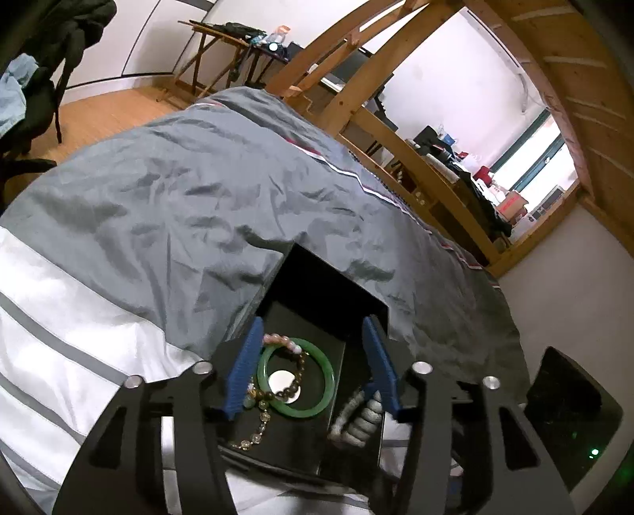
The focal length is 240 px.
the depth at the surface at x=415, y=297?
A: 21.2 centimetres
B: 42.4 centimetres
B
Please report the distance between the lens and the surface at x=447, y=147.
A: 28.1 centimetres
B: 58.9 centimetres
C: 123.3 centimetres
C
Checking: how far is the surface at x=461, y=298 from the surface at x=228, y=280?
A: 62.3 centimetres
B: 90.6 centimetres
A
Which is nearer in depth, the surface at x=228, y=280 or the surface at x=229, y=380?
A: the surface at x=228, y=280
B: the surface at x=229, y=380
B
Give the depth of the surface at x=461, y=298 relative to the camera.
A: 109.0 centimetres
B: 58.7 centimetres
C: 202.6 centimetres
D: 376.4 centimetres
B
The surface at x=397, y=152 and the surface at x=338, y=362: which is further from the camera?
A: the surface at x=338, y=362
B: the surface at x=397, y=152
B
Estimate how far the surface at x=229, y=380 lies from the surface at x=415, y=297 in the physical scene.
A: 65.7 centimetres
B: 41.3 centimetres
B
